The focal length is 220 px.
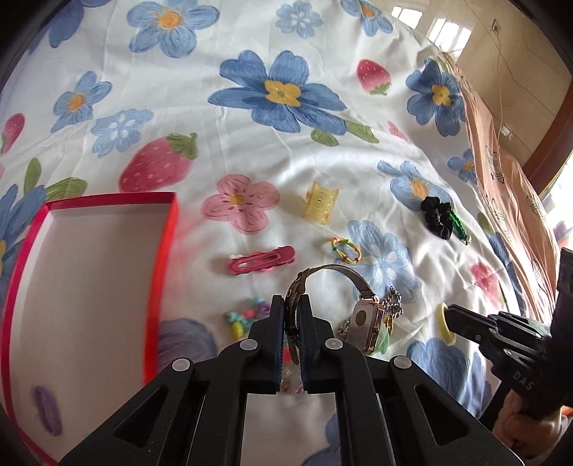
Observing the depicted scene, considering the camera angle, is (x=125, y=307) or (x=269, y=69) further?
(x=269, y=69)

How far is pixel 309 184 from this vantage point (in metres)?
0.26

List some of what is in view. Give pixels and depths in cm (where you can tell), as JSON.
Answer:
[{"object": "gold watch", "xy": [364, 326], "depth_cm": 12.0}, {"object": "open red box", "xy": [161, 267], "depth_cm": 15.2}, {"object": "pink hair clip", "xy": [261, 259], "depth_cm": 19.1}, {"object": "ring", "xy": [444, 322]}]

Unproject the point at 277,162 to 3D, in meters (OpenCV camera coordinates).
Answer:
(-0.016, -0.104, 0.264)

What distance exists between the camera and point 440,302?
0.21 meters

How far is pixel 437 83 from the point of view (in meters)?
0.44

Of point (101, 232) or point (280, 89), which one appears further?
point (280, 89)

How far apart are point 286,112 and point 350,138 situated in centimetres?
12.8

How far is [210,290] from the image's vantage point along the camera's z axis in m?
0.17

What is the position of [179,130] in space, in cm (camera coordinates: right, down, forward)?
(-16.3, -16.8, 26.2)

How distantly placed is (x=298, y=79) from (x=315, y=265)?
436mm

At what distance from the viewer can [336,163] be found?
297 millimetres

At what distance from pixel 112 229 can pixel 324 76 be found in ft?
1.74

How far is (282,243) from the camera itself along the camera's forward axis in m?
0.21

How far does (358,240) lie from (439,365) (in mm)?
165

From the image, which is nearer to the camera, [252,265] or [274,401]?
[274,401]

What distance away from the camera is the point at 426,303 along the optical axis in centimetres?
20.8

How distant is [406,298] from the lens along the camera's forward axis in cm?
20.9
